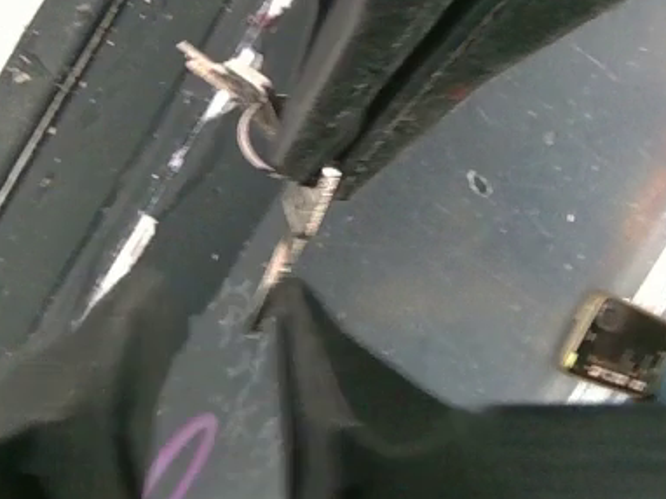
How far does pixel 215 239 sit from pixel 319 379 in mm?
280

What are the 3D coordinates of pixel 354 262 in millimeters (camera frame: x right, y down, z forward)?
(12, 8, 425)

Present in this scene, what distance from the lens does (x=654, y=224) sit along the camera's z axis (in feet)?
1.981

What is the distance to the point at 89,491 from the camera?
0.262 ft

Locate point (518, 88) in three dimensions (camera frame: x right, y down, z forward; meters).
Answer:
(0.118, -0.104, 0.449)

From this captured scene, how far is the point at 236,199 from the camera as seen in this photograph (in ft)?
1.179

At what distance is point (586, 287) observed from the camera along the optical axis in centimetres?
58.0

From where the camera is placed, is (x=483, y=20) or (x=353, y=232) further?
(x=353, y=232)

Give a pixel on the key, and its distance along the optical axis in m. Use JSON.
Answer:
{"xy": [305, 203], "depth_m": 0.130}

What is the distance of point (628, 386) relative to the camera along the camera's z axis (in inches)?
25.54

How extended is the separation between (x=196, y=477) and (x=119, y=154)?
0.211 metres

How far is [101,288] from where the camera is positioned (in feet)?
1.100

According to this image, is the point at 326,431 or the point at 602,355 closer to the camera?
the point at 326,431

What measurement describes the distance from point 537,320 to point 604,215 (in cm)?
9.6

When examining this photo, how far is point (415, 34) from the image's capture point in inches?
3.62

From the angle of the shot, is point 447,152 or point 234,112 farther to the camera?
point 447,152

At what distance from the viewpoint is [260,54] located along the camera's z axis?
1.100ft

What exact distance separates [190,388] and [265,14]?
0.687 feet
